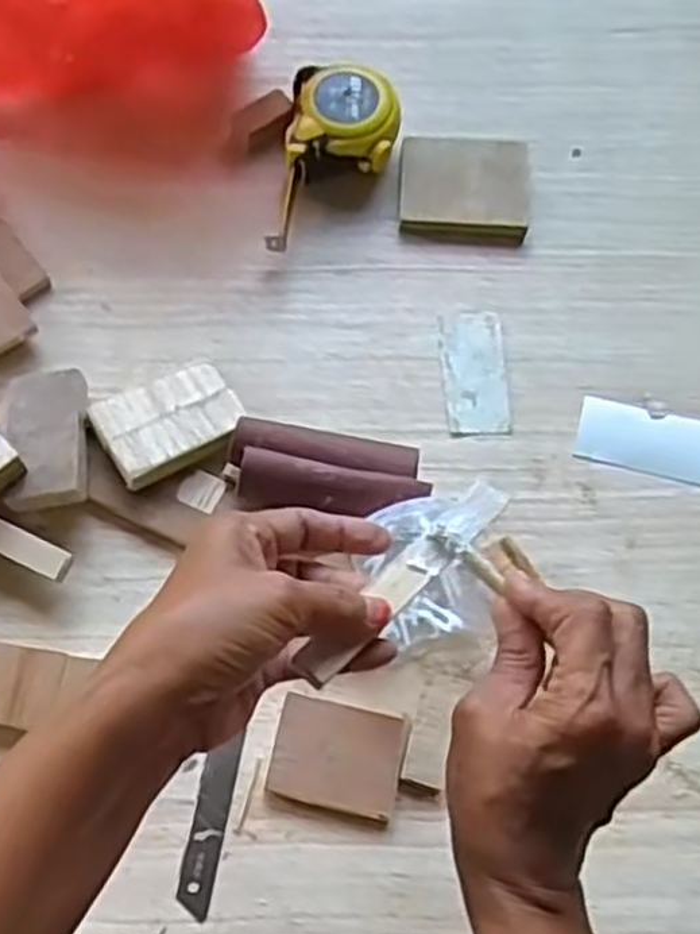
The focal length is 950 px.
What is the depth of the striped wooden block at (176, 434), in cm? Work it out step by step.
Edges: (106, 451), (233, 391)
Actual size ≈ 8.1 cm
Size in pixels = √((233 - 106)² + (451 - 391)²) = 140 px
Distance = focal length × actual size / size in pixels = 950 × 8.1 / 140 = 55.0 cm
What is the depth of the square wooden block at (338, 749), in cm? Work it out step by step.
Edges: (274, 742), (400, 772)
Actual size ≈ 6.6 cm
Size in pixels = √((400 - 274)² + (772 - 742)²) = 130 px
Distance = focal length × actual size / size in pixels = 950 × 6.6 / 130 = 48.2 cm
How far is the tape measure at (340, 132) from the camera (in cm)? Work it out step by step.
Edges: (314, 65), (283, 251)
Actual size ≈ 11.9 cm
Size in pixels = √((314 - 283)² + (251 - 65)²) = 189 px
Distance = focal length × actual size / size in pixels = 950 × 11.9 / 189 = 59.8 cm
